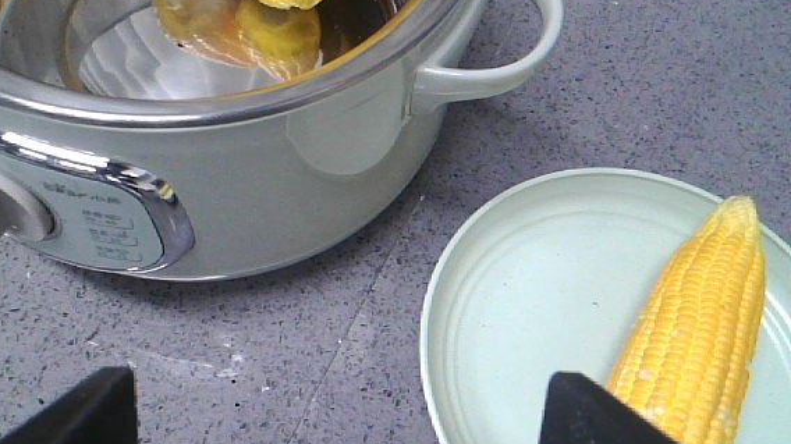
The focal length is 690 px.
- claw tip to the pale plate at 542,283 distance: 0.235 meters
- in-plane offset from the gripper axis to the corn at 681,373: 0.134 meters to the right; 0.075 meters down
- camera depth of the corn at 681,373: 0.276 meters
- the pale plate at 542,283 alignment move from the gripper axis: 0.097 meters to the right; 0.065 meters down
